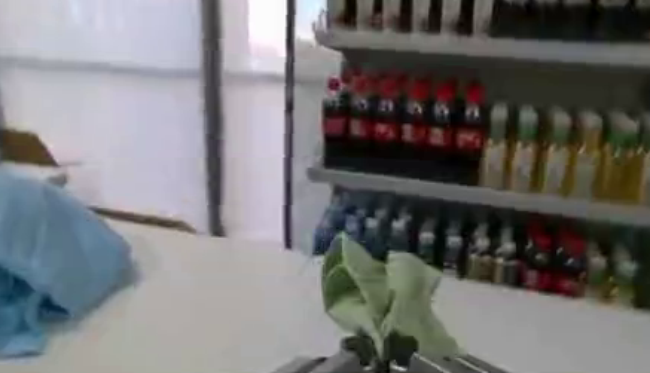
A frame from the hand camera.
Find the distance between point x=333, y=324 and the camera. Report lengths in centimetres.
48.2
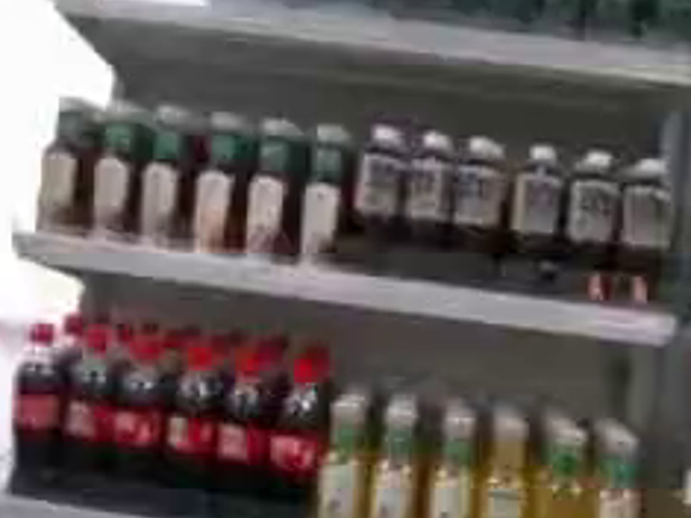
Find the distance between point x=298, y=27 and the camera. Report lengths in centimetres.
131.5
